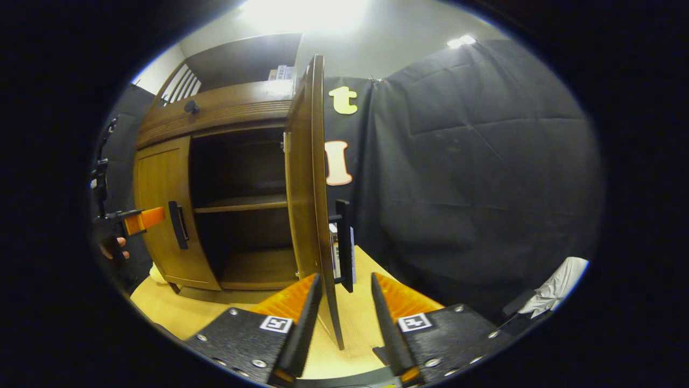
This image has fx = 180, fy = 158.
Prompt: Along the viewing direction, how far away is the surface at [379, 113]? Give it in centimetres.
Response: ~102.0 cm.

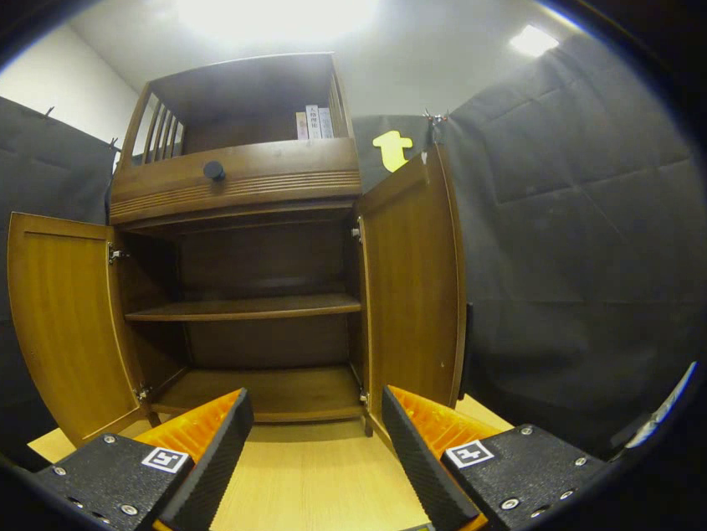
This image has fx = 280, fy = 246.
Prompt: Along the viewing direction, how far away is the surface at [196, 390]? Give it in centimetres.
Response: ~56.8 cm.

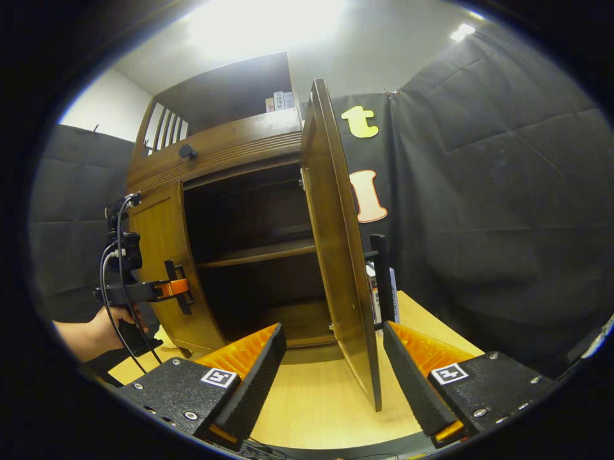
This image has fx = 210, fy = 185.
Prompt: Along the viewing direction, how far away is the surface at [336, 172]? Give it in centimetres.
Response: ~15.9 cm.

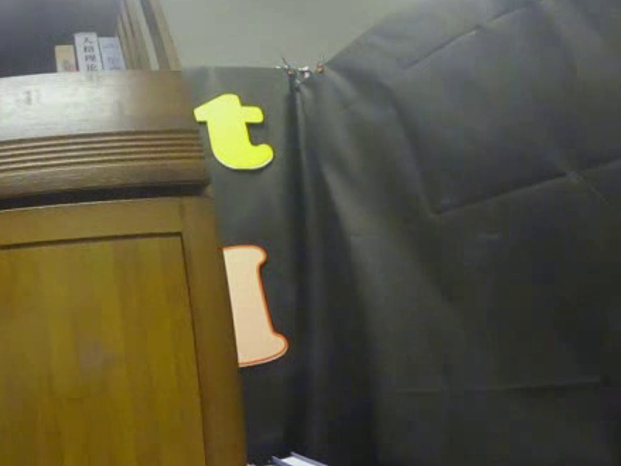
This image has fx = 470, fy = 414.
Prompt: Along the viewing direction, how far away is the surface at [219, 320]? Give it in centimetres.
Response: ~36.2 cm.

